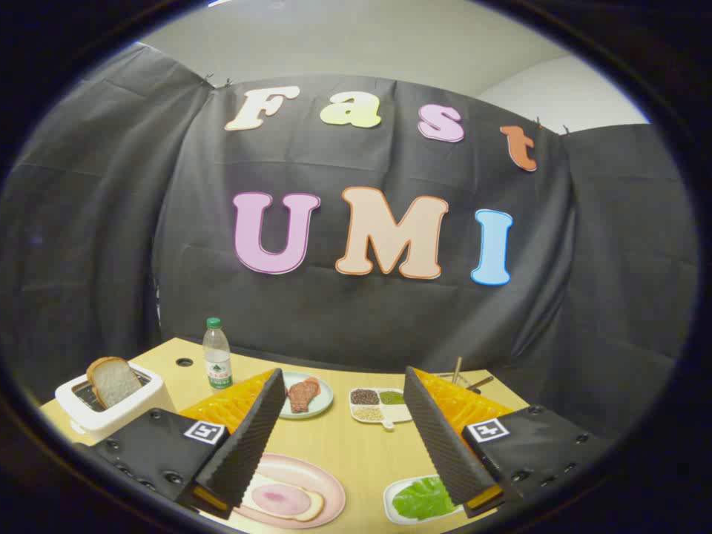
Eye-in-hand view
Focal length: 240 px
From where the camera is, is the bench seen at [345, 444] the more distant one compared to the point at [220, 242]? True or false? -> False
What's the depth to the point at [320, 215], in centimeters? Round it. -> 79 cm
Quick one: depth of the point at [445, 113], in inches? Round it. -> 31 in
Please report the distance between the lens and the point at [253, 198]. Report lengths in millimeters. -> 783 mm
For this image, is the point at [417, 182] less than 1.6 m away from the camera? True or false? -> True
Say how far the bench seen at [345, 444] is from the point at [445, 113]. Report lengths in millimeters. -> 1314 mm
